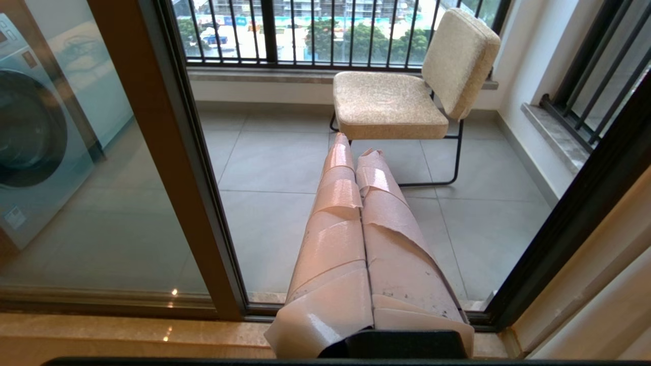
The point at (x=367, y=41) vs the point at (x=441, y=188): how much deeper into the scene is the first, in metres?

0.35 metres more distance.

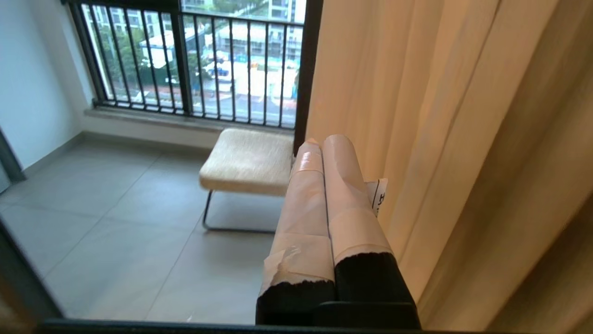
The point at (x=205, y=44) vs the point at (x=112, y=267): how much deeper into the scene is the first, in metres?

0.54 metres more distance.

